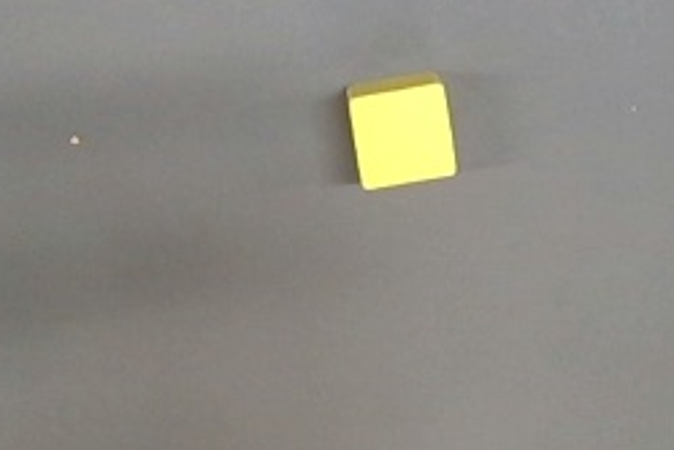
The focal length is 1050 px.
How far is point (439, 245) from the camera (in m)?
0.599
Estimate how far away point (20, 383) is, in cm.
62.3
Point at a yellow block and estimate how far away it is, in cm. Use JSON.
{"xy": [401, 134], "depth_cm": 54.3}
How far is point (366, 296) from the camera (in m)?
0.606
